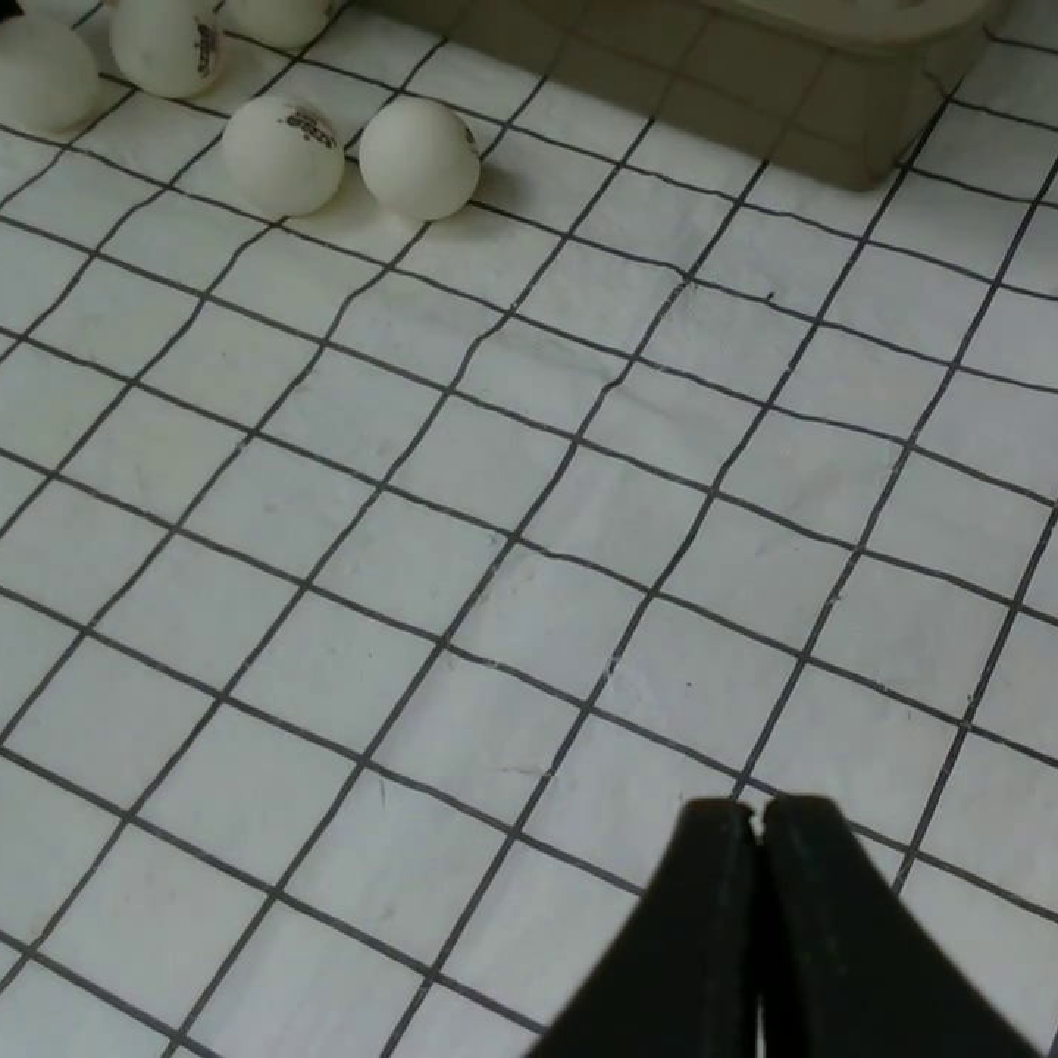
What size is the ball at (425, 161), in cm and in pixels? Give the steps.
Actual size ≈ 4.1 cm
Opposite edges: (368, 127), (474, 191)
Apparent size = √((474 - 368)² + (191 - 127)²) = 124 px
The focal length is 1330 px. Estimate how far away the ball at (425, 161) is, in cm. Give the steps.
Depth = focal length × actual size / apparent size = 1330 × 4.1 / 124 = 44.0 cm
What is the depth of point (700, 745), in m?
0.369
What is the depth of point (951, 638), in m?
0.383
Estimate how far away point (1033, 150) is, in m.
0.493
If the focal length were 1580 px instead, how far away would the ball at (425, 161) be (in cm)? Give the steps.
Depth = focal length × actual size / apparent size = 1580 × 4.1 / 124 = 52.2 cm
